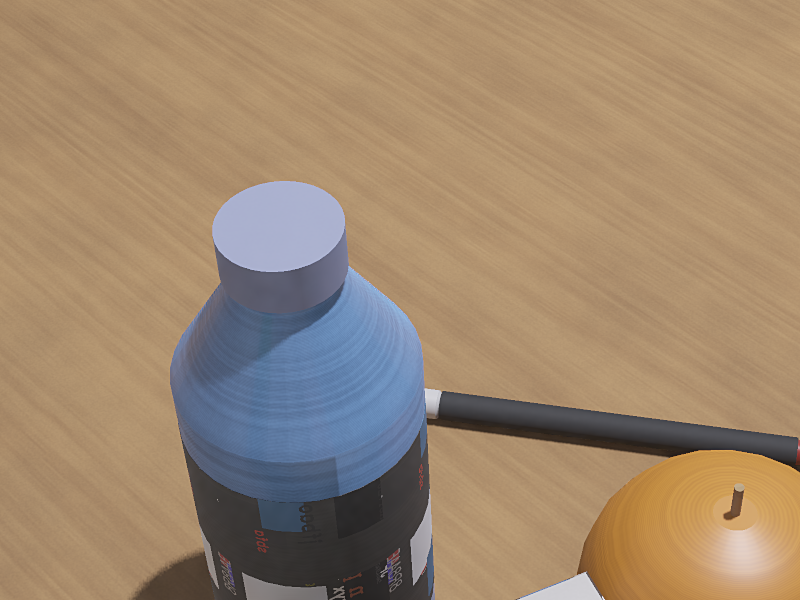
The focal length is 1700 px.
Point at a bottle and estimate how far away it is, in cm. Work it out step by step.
Location: (303, 413)
Edges: (173, 399), (424, 387)
Apparent size = sqrt((424 - 173)^2 + (399 - 387)^2) = 251 px
Real size: about 6.1 cm
Depth = focal length * real size / apparent size = 1700 * 6.1 / 251 = 41.3 cm
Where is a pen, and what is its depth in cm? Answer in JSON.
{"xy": [606, 426], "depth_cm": 52.3}
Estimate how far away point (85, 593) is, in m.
0.498
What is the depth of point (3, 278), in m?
0.592
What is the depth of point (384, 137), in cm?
63.7
